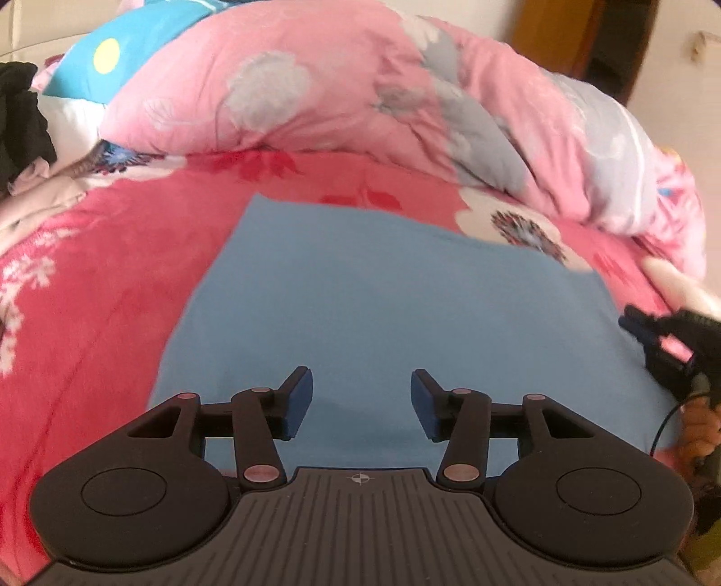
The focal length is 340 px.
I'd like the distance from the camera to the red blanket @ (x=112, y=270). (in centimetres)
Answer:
21.0
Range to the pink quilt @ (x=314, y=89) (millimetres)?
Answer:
338
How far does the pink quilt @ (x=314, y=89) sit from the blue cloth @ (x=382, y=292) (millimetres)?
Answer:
259
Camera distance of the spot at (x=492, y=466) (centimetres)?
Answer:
16.5
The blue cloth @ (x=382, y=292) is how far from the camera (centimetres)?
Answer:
26.3
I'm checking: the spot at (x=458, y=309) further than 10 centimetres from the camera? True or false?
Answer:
True
